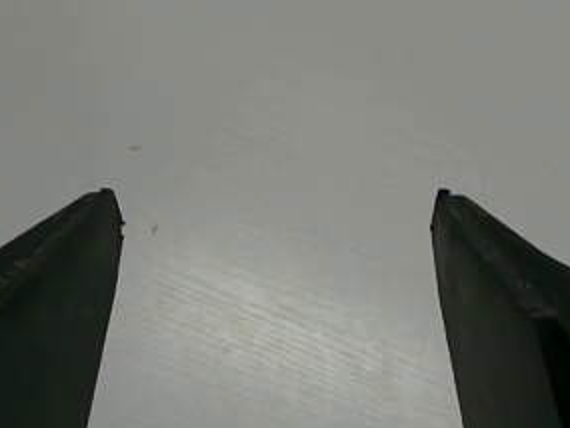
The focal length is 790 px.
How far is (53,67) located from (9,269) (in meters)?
0.271

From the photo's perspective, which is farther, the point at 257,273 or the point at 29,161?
the point at 257,273

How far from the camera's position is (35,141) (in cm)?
35.2

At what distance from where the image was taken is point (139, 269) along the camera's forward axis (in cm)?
36.0

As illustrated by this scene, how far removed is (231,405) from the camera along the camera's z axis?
0.367 m

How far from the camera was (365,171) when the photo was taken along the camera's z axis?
15.89 inches

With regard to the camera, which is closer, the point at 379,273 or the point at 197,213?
the point at 197,213

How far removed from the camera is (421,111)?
16.48 inches

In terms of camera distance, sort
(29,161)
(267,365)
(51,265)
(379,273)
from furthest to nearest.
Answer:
(379,273) → (267,365) → (29,161) → (51,265)

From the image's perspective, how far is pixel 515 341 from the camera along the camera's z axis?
9.6cm

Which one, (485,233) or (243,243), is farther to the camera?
(243,243)

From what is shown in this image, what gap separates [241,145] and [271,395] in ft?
0.386

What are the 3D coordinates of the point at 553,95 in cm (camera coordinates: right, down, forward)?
(15.7, -7.0, 45.0)

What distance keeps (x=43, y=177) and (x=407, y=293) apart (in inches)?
7.29

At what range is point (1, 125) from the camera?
0.348m

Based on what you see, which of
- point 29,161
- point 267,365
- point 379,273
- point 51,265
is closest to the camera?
point 51,265

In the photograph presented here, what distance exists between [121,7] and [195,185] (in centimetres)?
9.3

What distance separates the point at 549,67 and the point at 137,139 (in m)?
0.246

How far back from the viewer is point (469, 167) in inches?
16.70

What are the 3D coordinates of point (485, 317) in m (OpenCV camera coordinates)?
(0.028, 0.014, 0.112)

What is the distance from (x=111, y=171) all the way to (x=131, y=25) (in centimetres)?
7.2

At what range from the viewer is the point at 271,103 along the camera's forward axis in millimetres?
391

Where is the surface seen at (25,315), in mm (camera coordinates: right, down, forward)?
(-33, 13, 104)
